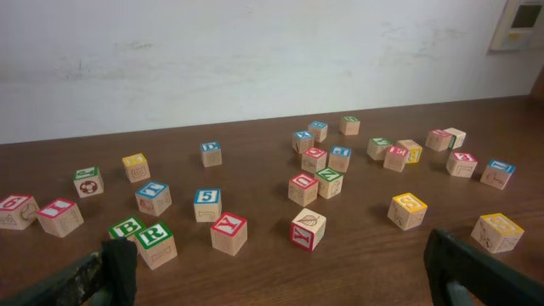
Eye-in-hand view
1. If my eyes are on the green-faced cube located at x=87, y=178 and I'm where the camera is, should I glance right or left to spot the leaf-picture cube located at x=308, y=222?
right
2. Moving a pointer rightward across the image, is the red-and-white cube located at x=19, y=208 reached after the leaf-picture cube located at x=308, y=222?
no
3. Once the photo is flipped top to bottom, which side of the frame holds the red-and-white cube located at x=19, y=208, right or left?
left
